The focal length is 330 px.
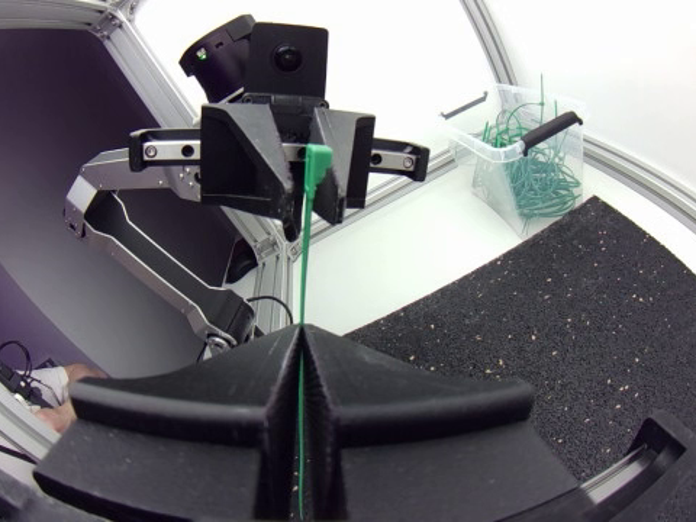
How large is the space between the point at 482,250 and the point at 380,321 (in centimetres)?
20.4

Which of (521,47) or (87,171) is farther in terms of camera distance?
(521,47)

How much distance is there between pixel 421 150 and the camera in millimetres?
179

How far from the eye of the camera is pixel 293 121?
15.8 cm

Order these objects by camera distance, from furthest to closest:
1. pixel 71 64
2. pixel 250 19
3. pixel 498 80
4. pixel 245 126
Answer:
pixel 71 64 → pixel 498 80 → pixel 250 19 → pixel 245 126

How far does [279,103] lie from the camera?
0.16 metres

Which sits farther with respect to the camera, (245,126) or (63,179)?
(63,179)

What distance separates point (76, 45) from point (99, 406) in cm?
208.1

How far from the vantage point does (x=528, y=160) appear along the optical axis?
40.1cm

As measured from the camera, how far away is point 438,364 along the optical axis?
0.39 m

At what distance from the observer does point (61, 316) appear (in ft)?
3.12

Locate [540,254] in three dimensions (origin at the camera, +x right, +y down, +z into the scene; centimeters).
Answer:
(28.4, -0.6, 42.7)

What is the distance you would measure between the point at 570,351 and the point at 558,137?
294mm

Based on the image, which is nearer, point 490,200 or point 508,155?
point 508,155

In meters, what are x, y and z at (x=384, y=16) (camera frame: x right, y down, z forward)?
(0.100, -0.530, 0.576)

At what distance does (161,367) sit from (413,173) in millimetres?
1643

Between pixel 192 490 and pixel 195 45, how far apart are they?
0.845 feet

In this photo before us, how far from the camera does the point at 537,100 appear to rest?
1.471ft

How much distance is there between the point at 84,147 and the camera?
1150mm

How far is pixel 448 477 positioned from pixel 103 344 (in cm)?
156.1

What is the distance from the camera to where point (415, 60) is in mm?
639

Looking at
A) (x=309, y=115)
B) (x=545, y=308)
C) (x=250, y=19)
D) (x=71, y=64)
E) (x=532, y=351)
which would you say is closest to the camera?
(x=309, y=115)

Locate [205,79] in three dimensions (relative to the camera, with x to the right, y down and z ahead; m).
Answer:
(-0.105, -0.138, 0.205)
